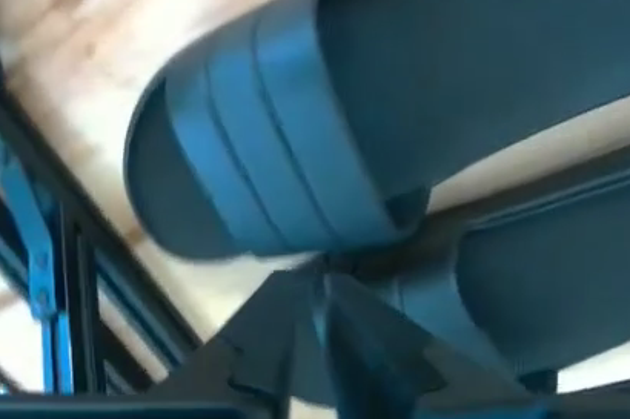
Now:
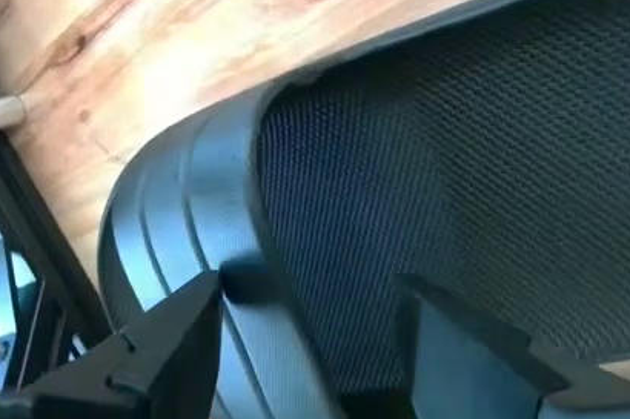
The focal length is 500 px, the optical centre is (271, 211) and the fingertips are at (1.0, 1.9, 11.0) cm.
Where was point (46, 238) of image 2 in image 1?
[54, 166]
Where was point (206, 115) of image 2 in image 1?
[252, 23]
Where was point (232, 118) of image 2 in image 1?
[287, 14]
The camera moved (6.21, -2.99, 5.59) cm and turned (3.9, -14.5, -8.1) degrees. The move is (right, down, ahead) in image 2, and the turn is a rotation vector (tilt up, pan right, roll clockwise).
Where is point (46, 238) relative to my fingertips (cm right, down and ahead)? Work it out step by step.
Match in image 1: (54, 166)
Lens distortion: small
Without the rotation = (54, 166) rotated by (-3.9, 14.5, 8.1) degrees = (198, 183)
Shift in x = 198 - 46 = 152 px
Pixels from centre = 198 - 271 = -73 px
Depth = (focal length · move right - pixels from centre · move ahead) / shift = (500 · 6.21 - (-73) · 5.59) / 152 = (3105 - (-408.07)) / 152 = 3513.07 / 152 = 23.1 cm
Right of the camera = (x - centre x) · depth / focal length = (46 - 271) · 23.1 / 500 = -10.4 cm
Down from the camera = (y - centre y) · depth / focal length = (238 - 211) · 23.1 / 500 = 1.2 cm
From the fingertips = (right, down, depth) - fingertips = (-10.4, 1.2, 23.1) - (1.0, 1.9, 11.0) = (-11.4, -0.7, 12.1) cm
Between the fingers? no
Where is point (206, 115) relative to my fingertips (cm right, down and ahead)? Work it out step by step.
Match in image 1: (252, 23)
Lens distortion: small
Without the rotation = (252, 23) rotated by (-3.9, 14.5, 8.1) degrees = (404, 64)
Shift in x = 404 - 206 = 198 px
Pixels from centre = 404 - 271 = 133 px
Depth = (focal length · move right - pixels from centre · move ahead) / shift = (500 · 6.21 - 133 · 5.59) / 198 = (3105 - 743.47) / 198 = 2361.53 / 198 = 11.9 cm
Right of the camera = (x - centre x) · depth / focal length = (206 - 271) · 11.9 / 500 = -1.5 cm
Down from the camera = (y - centre y) · depth / focal length = (115 - 211) · 11.9 / 500 = -2.3 cm
From the fingertips = (right, down, depth) - fingertips = (-1.5, -2.3, 11.9) - (1.0, 1.9, 11.0) = (-2.5, -4.2, 0.9) cm
Between the fingers? no
